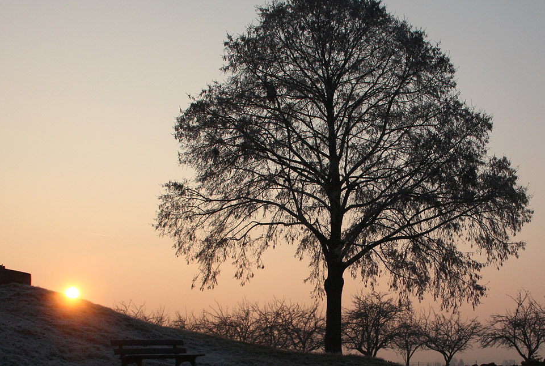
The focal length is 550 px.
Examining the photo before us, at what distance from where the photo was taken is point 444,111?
18.3 meters

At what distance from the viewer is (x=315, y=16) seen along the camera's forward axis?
19.2 metres

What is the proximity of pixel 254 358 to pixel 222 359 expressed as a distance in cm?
93

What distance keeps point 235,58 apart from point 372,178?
6.35 m

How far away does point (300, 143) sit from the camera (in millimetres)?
18820

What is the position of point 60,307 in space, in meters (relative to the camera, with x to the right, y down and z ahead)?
(-6.47, 3.81, 16.91)

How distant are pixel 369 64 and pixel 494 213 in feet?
21.4

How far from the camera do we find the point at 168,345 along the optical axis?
13977 millimetres

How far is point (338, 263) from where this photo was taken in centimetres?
1840

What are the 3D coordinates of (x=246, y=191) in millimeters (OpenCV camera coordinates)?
(-858, 289, 18264)

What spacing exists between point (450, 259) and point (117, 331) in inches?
412

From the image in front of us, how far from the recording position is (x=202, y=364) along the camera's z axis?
14506 millimetres

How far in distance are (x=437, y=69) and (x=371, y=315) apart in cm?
2099

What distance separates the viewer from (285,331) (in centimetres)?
3766

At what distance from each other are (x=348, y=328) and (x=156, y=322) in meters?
12.5

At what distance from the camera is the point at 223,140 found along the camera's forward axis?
18.0 m

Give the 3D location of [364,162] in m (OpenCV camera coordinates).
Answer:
(3.05, -0.66, 18.26)

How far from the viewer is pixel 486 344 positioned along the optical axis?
115 ft
